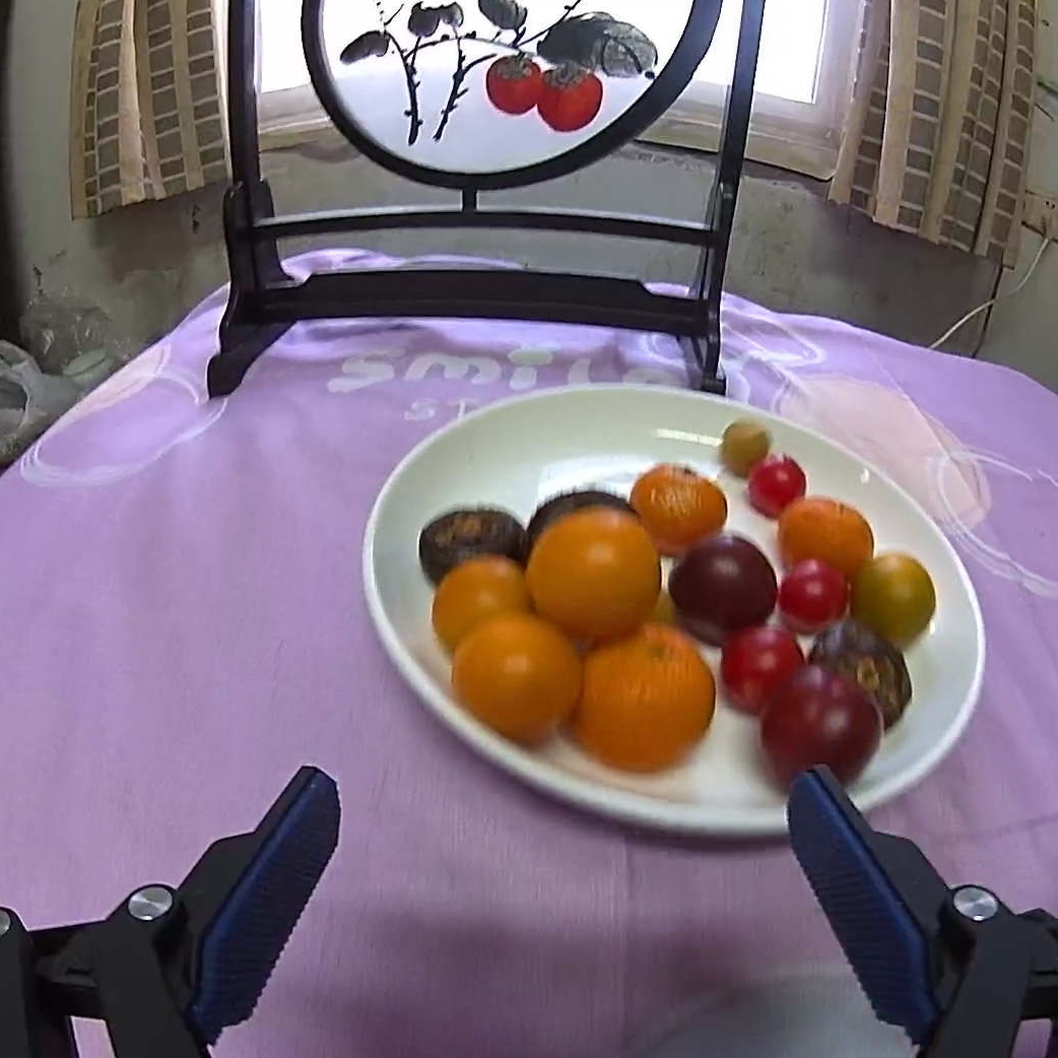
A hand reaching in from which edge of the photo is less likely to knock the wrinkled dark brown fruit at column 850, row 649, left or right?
left
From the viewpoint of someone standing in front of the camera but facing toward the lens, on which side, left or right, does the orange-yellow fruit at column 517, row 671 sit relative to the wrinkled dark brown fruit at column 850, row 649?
right
